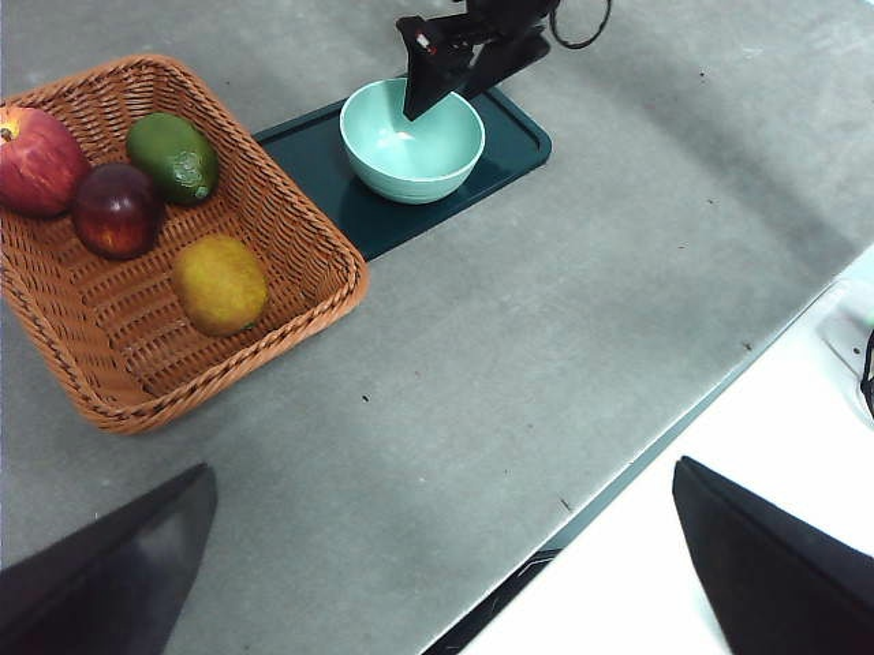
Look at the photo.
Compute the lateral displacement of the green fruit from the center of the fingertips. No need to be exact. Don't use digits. left: twenty centimetres
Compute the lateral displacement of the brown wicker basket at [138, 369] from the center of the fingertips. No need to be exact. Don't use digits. left: twenty-one centimetres
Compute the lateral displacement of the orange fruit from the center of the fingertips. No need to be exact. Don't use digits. left: fifteen centimetres
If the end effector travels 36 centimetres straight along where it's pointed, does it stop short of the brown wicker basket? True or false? false
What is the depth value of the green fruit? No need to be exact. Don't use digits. forty-six centimetres
